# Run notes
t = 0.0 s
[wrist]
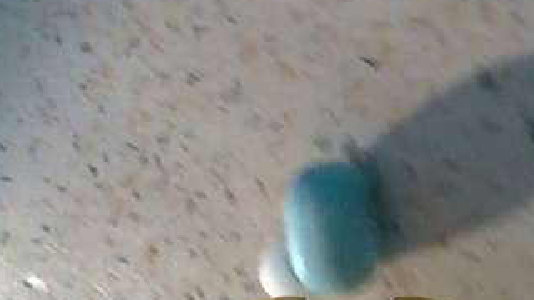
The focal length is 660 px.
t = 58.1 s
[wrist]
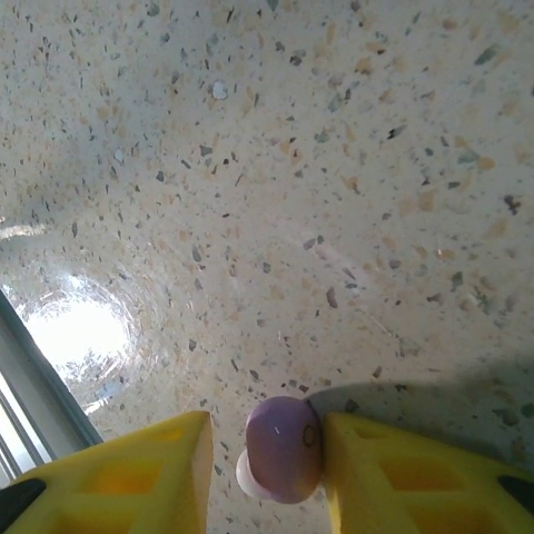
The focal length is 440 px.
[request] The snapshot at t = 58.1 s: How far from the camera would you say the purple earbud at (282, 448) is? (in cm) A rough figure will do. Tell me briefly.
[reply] It's about 9 centimetres away.
